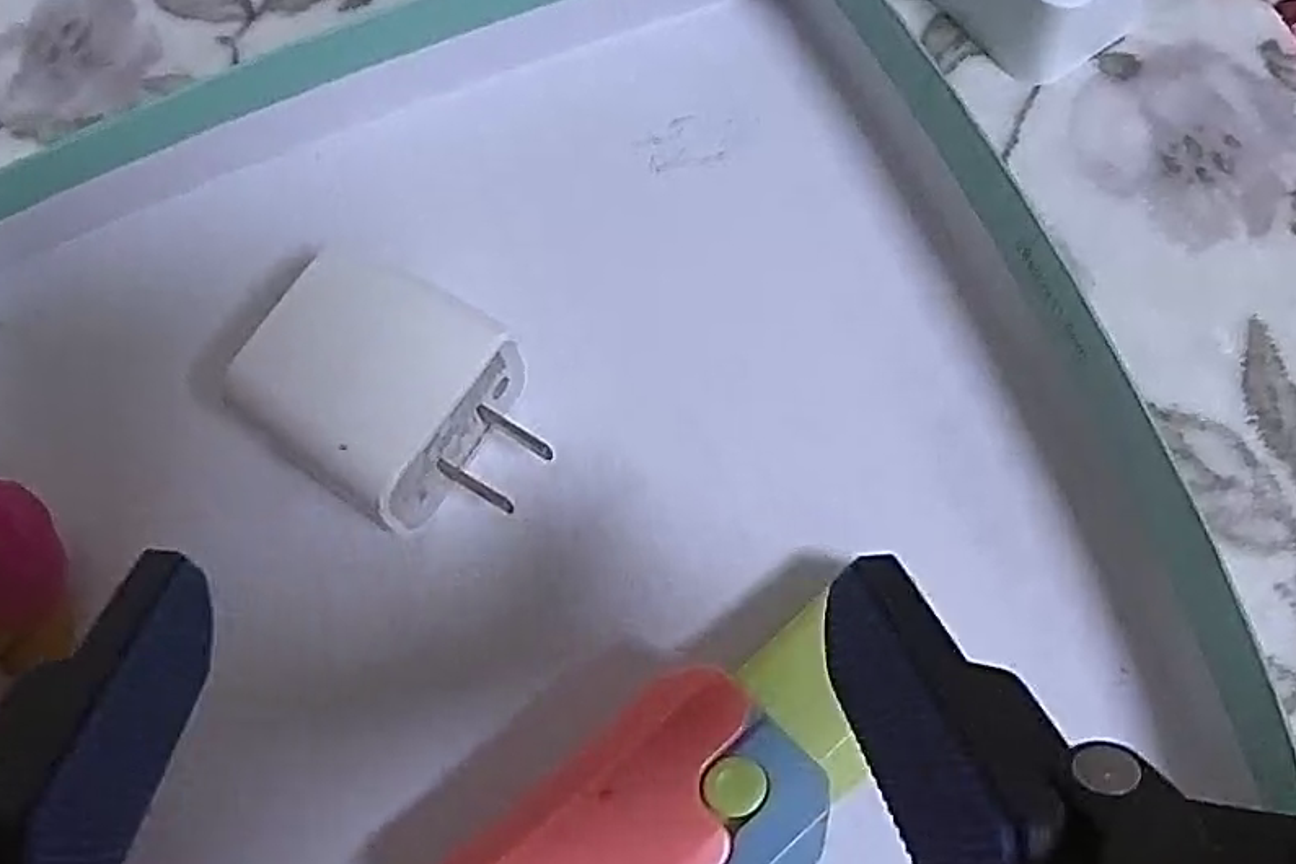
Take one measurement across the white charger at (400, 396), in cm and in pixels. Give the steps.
Physical size ~ 4.1 cm
Opposite edges: (334, 489), (466, 305)
Size in pixels = sqrt((466 - 334)**2 + (489 - 305)**2) = 226 px
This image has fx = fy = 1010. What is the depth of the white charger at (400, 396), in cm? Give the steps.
Distance from the camera = focal length * physical size / size in pixels = 1010 * 4.1 / 226 = 18.3 cm
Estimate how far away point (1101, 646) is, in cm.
15.6
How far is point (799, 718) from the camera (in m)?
0.145
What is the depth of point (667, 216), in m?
0.214
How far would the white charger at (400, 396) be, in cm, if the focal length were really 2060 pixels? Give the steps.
Distance from the camera = focal length * physical size / size in pixels = 2060 * 4.1 / 226 = 37.4 cm
